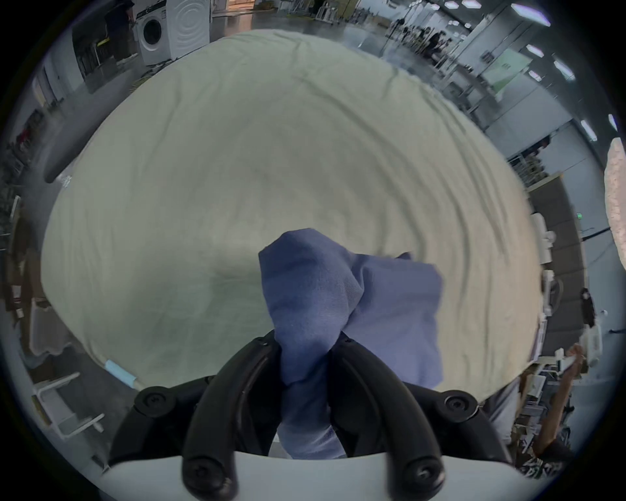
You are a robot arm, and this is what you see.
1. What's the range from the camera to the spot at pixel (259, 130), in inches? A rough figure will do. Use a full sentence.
In camera coordinates, the spot at pixel (259, 130) has a depth of 9 in.
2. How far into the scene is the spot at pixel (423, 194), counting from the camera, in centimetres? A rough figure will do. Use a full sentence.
The distance between the lens and the spot at pixel (423, 194) is 28 cm.
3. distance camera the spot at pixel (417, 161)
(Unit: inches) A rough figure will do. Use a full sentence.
The spot at pixel (417, 161) lies at roughly 12 in from the camera.
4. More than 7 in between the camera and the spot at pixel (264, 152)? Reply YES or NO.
YES
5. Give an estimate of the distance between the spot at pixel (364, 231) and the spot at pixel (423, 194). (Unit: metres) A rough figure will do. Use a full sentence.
A string stretched from the spot at pixel (364, 231) to the spot at pixel (423, 194) would measure 0.15 m.
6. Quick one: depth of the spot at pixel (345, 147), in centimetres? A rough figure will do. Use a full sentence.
The range from the camera to the spot at pixel (345, 147) is 26 cm.
